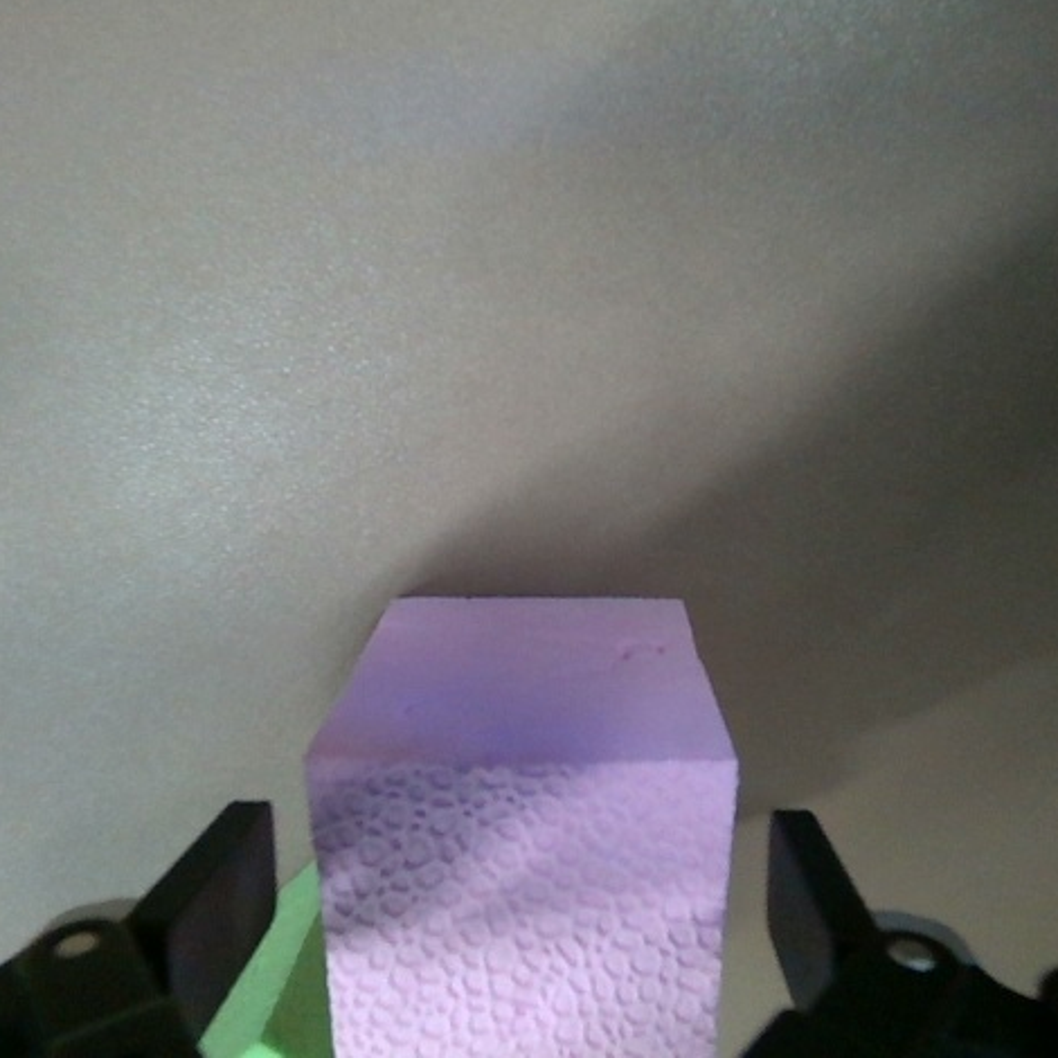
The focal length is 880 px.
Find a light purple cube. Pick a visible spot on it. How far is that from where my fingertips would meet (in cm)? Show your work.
Where the fingertips would meet: at (521, 857), depth ≈ 16.4 cm
Light purple cube: at (521, 856), depth ≈ 12.0 cm
Ahead = object depth − fingertip depth = 12.0 − 16.4 = -4.4 cm
Right of the fingertips ≈ 0.3 cm
Down from the fingertips ≈ -1.7 cm
Straight-line distance = √(ahead² + right² + down²) = √((-4.4)² + 0.3² + (-1.7)²) = 4.7 cm
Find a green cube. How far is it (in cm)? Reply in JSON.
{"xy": [278, 980], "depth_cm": 15.6}
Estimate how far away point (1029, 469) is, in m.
0.170
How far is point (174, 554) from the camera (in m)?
0.180
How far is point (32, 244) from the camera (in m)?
0.162
